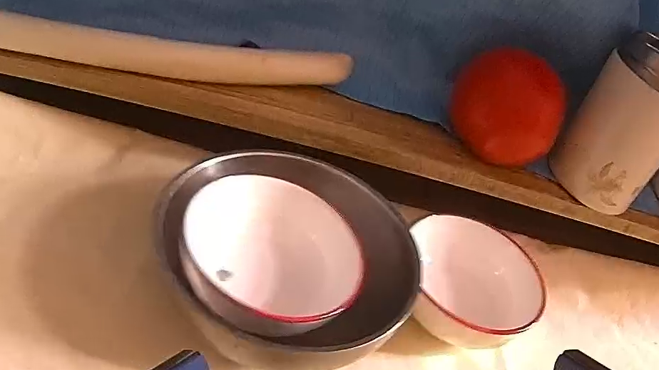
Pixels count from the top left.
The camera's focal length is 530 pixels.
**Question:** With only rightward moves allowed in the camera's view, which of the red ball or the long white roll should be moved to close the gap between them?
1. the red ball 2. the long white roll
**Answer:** 2

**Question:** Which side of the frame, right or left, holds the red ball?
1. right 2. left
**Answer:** 1

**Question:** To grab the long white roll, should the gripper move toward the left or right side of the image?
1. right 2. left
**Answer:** 2

